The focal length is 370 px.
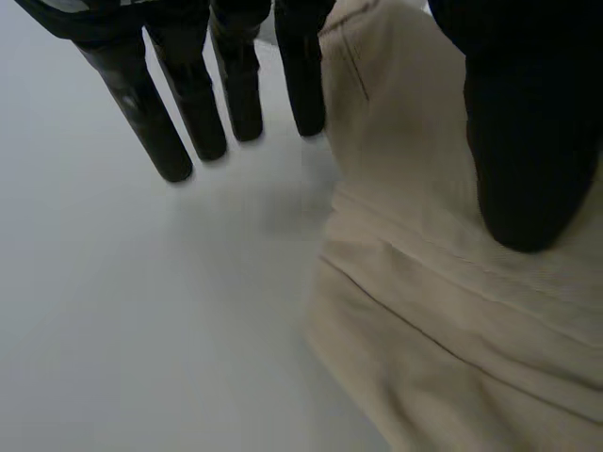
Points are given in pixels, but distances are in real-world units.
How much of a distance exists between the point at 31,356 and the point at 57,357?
20mm

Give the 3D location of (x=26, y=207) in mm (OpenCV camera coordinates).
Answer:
(-240, -19, 320)

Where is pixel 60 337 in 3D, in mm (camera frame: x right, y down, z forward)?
(-186, 84, 282)

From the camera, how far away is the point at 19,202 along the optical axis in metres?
0.321

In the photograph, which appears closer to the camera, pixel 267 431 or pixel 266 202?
pixel 267 431

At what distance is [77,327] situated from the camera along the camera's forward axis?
28.4 cm

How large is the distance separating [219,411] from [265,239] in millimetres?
129

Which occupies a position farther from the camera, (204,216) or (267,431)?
(204,216)

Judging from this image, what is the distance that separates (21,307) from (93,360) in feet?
0.253

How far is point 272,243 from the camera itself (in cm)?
29.6

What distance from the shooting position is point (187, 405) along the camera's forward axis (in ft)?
0.854

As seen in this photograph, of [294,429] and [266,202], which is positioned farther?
[266,202]

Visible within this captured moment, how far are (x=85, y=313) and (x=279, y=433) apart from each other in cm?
17.5

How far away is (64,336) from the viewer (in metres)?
0.282

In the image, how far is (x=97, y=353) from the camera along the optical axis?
10.89 inches

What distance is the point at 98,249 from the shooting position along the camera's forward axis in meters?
0.305

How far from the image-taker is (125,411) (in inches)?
10.30
